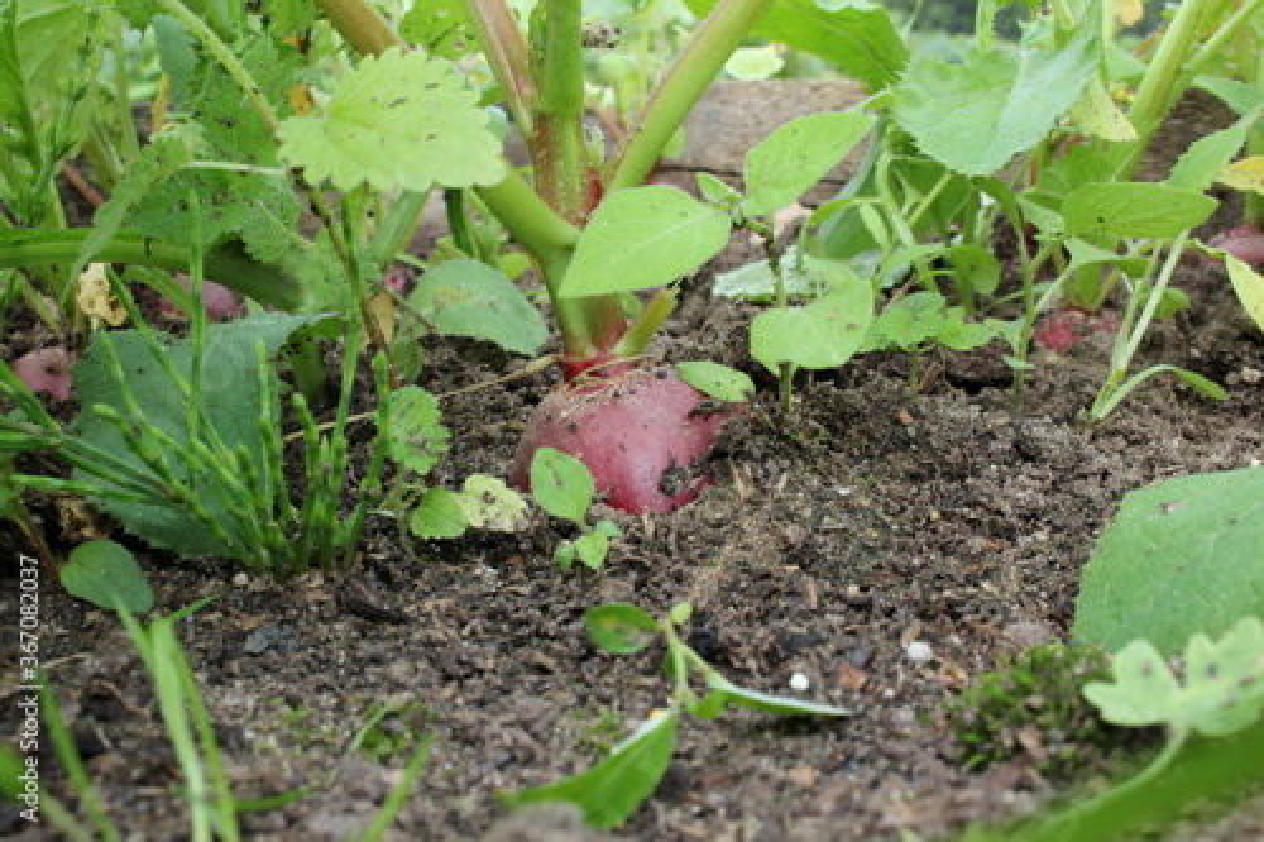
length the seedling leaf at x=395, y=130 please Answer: 1.4 in
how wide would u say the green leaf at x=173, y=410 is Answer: 1.8 in
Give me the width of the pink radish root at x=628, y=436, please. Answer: 1.5 in
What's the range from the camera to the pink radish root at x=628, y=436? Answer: 14.6 in
